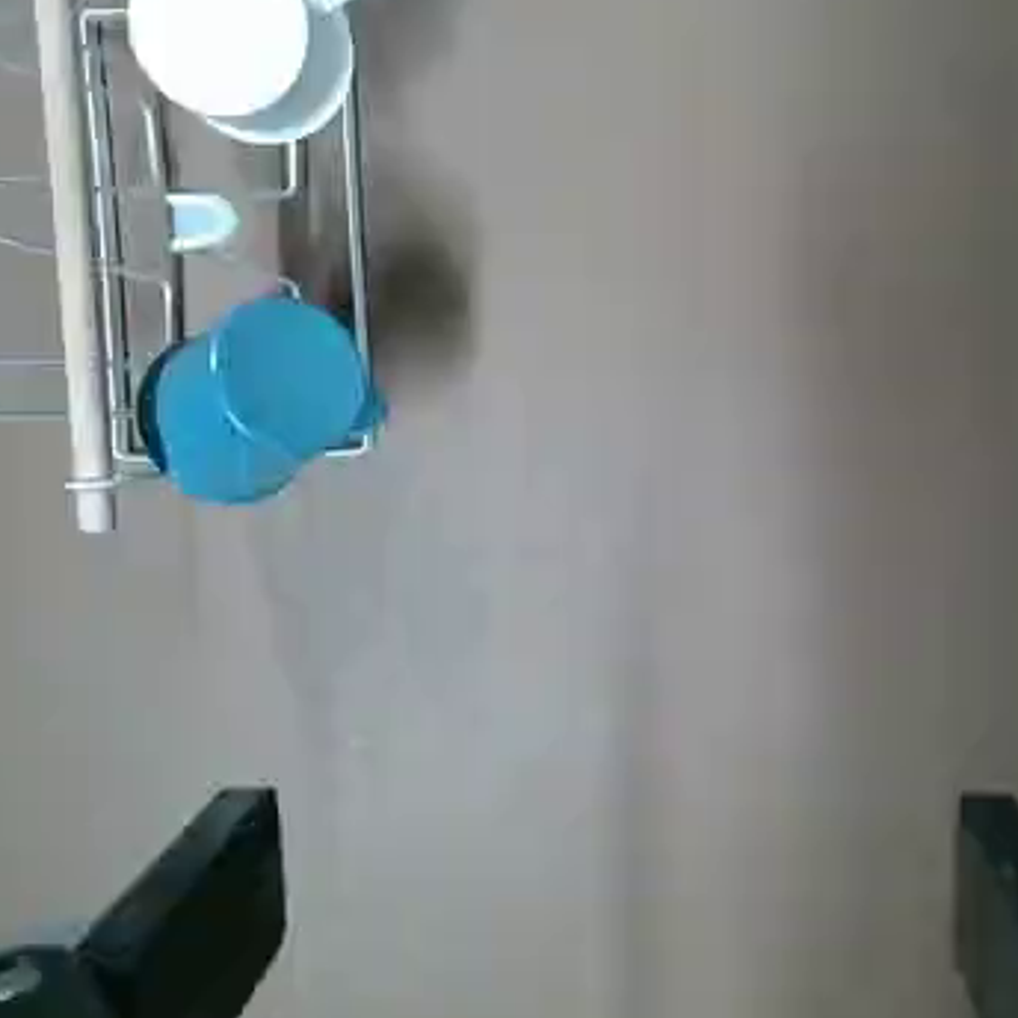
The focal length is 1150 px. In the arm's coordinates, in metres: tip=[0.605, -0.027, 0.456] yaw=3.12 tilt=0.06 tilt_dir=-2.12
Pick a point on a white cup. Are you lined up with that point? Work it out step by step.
White cup: pixel (238, 31)
Going straight down, the gripper lands at: (659, 470)
Gap right in the image ≈ -0.155 m
Gap up in the image ≈ 0.183 m
Image right, in the arm's axes = (cos(yaw), sin(yaw)) = (cos(3.12), sin(3.12)) = (-1.000, 0.022)
Image up, in the arm's axes = (-sin(yaw), cos(yaw)) = (-0.022, -1.000)
Move = gap right * image right + gap up * image up = -0.155 * (-1.000, 0.022) + 0.183 * (-0.022, -1.000) = (0.151, -0.186) m
Target = tip + move = (0.605, -0.027) + (0.151, -0.186) = (0.756, -0.213) m
Distance to move = sqrt(0.151^2 + (-0.186)^2) = 0.240 m
Lined up (within 0.02 m)? 0.240 >= 0.02, so no
